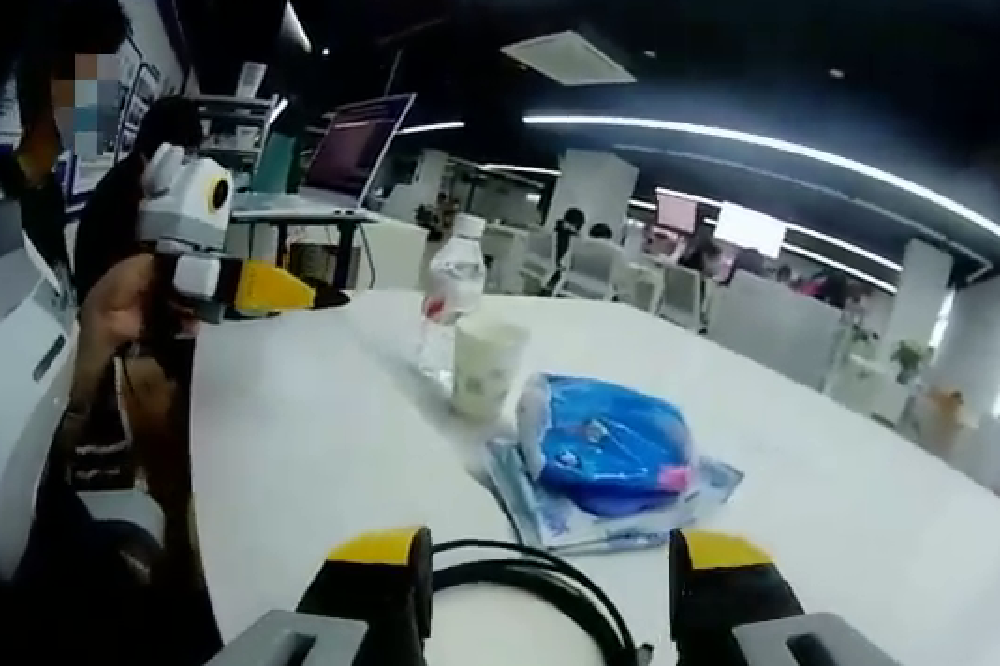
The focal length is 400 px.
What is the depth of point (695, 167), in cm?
455.5
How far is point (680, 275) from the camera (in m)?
2.575
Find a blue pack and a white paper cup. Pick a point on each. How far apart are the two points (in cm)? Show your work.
Blue pack: at (609, 444), depth ≈ 30.0 cm
White paper cup: at (489, 345), depth ≈ 33.2 cm
Gap across the image ≈ 12.4 cm
Depth gap = 33.2 − 30.0 = 3.2 cm
Total distance = √(gap across the image² + depth gap²) = √(12.4² + 3.2²) = 12.8 cm
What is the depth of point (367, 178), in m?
0.616
